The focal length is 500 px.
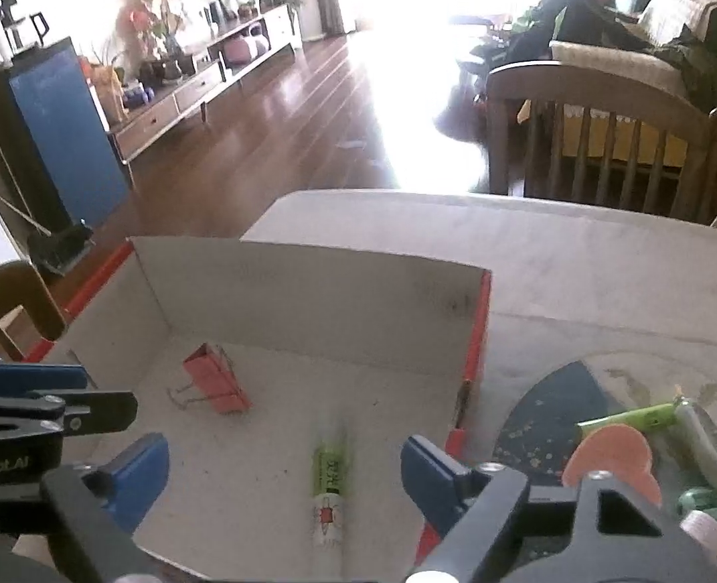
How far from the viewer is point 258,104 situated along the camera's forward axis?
3.188 m

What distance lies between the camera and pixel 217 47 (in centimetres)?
325.8

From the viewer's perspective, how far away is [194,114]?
3175mm

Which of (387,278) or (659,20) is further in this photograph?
(659,20)

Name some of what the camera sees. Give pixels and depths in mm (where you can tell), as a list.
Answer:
- green-and-white glue tube [330,496]: 299 mm
- toy clutter [713,473]

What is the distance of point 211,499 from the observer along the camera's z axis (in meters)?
0.323

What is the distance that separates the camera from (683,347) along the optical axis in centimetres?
37.9

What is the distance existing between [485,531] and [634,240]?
1.703 feet

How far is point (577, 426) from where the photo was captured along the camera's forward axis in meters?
0.323

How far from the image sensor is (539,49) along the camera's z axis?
1.875 m

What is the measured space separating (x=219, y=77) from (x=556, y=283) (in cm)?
321.2

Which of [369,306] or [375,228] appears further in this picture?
[375,228]

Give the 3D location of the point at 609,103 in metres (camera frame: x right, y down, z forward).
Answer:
(0.501, -0.370, 0.840)

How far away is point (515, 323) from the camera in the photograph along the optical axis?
1.392 ft

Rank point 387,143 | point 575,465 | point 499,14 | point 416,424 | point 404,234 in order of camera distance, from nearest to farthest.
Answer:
1. point 575,465
2. point 416,424
3. point 404,234
4. point 387,143
5. point 499,14

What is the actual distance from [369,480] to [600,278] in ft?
0.994

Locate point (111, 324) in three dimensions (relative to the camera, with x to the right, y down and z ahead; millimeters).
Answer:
(-200, 25, 370)

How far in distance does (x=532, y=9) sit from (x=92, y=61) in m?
2.375
